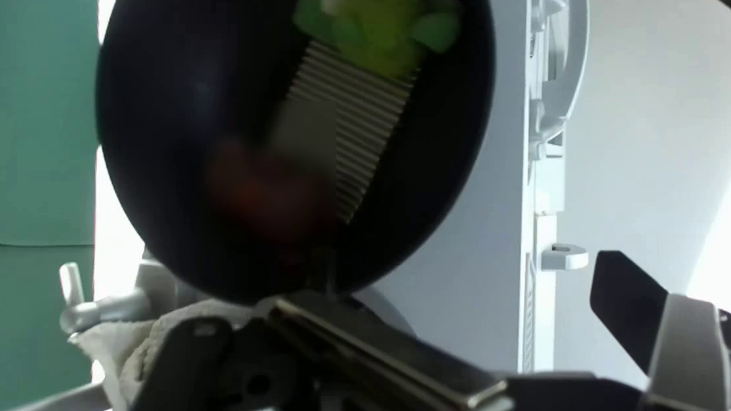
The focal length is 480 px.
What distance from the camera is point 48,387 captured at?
1.263m

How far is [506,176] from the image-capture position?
8.81 inches

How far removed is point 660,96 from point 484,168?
48.0cm

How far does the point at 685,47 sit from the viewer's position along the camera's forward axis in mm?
572

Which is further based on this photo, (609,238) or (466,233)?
(609,238)

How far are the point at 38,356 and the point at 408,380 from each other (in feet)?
4.972

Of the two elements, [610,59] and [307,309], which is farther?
[610,59]

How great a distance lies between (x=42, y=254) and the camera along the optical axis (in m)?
1.254

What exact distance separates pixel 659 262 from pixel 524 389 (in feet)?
1.977

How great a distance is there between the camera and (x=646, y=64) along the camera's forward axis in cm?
58.7

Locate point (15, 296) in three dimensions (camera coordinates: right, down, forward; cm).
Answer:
(-88.4, 23.0, 123.9)

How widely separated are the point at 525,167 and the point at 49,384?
1454mm

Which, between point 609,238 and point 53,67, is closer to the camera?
point 609,238

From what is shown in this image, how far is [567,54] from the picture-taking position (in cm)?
33.3

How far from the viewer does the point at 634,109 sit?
59.1 cm

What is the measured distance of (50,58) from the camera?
1197mm

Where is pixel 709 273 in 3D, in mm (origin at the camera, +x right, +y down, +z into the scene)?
(406, 80, 559)
